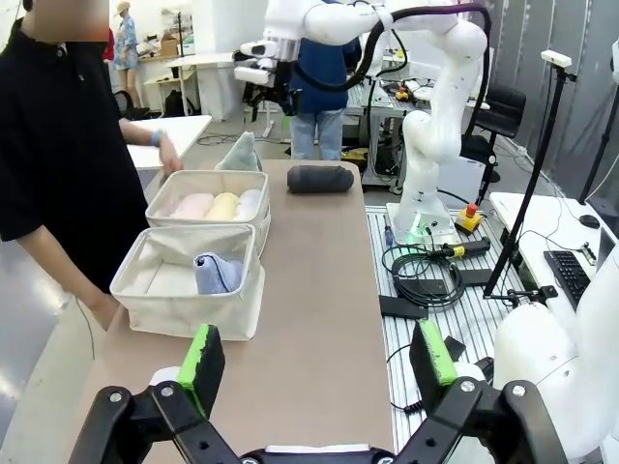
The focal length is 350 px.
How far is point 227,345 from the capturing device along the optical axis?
0.666 meters

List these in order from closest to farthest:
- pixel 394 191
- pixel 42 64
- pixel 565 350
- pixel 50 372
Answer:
1. pixel 565 350
2. pixel 42 64
3. pixel 50 372
4. pixel 394 191

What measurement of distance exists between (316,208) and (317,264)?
241 mm

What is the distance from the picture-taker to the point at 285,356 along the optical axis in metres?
0.652

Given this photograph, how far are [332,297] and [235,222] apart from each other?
0.270 metres

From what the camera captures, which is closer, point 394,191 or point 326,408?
point 326,408

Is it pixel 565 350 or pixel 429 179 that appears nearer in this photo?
pixel 565 350

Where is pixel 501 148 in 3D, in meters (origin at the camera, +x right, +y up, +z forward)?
(2.246, 1.028, 3.573)

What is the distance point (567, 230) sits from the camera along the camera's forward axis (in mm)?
1106

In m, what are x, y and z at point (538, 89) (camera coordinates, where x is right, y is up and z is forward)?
(2.478, 1.589, 2.976)

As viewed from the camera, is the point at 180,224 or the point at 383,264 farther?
the point at 383,264

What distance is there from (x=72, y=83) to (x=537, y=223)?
59.68 inches

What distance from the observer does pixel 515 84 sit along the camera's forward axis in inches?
132.86

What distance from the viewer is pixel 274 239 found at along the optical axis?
0.924 meters

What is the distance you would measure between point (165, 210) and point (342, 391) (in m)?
0.639

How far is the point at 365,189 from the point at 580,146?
84.15 inches

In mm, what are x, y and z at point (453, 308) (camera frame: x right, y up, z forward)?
(407, -203, 917)

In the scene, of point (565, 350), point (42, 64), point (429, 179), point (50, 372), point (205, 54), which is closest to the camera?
point (565, 350)

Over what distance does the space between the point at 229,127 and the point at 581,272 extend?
3.833 meters

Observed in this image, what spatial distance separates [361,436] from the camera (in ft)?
1.721

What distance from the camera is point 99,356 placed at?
0.619 m

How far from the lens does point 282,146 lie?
138.01 inches

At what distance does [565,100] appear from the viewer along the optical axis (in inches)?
101.32
